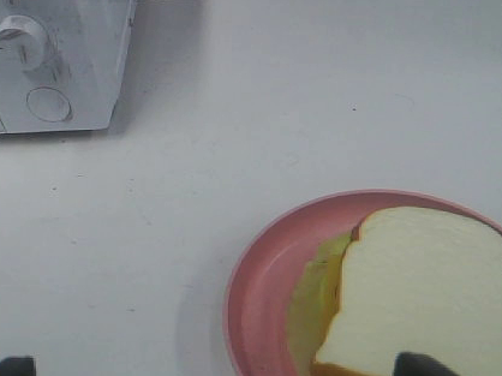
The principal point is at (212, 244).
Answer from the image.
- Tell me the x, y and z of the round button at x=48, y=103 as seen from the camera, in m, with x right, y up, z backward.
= (-0.137, 0.116, -0.503)
